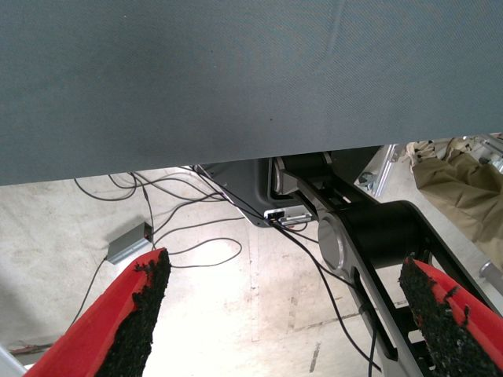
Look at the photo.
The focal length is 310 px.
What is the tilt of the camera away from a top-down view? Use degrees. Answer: 41
